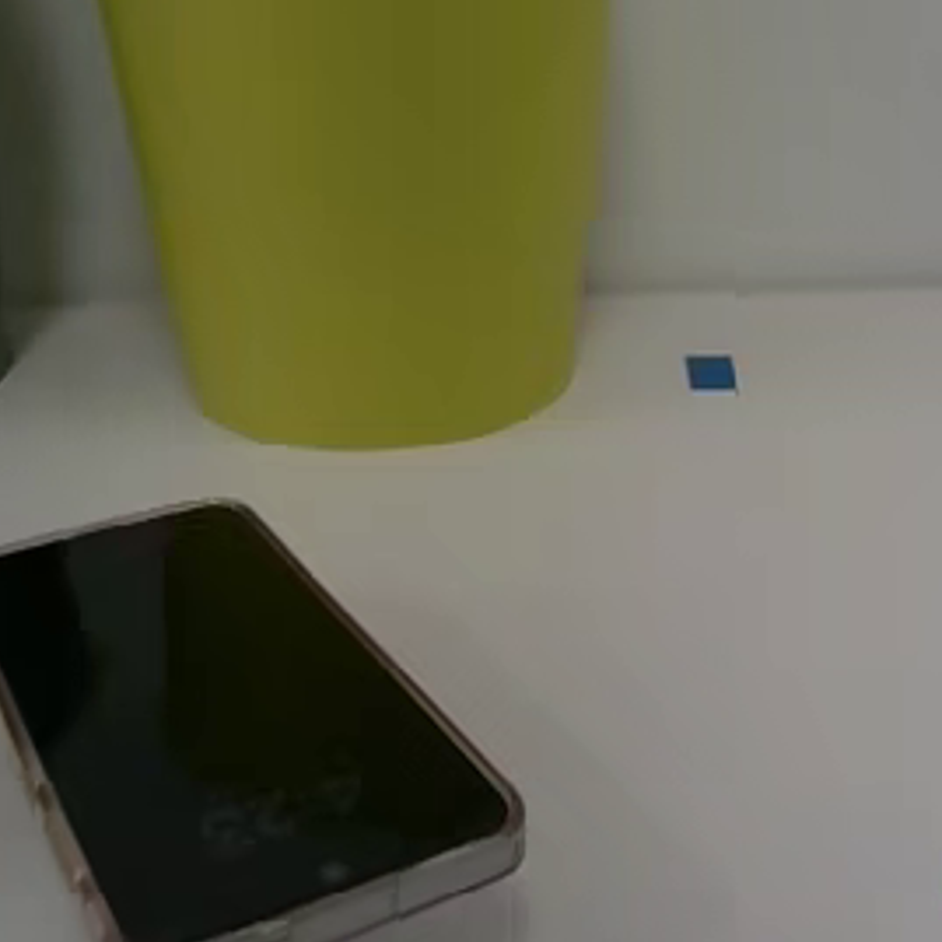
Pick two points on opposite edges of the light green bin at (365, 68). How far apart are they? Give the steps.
True span ≈ 16.7 cm
Opposite edges: (124, 94), (600, 94)
Apparent span = 600 - 124 = 476 px
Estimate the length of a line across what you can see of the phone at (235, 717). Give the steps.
True span ≈ 7.8 cm
Opposite edges: (33, 797), (385, 659)
Apparent span = sqrt((385 - 33)^2 + (797 - 659)^2) = 378 px
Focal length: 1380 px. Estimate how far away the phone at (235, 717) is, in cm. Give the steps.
Depth = focal length * true span / apparent span = 1380 * 7.8 / 378 = 28.5 cm
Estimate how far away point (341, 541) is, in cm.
43.8
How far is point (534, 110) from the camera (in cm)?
46.1
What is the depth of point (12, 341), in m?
0.62
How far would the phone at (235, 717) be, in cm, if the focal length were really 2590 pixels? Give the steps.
Depth = focal length * true span / apparent span = 2590 * 7.8 / 378 = 53.4 cm
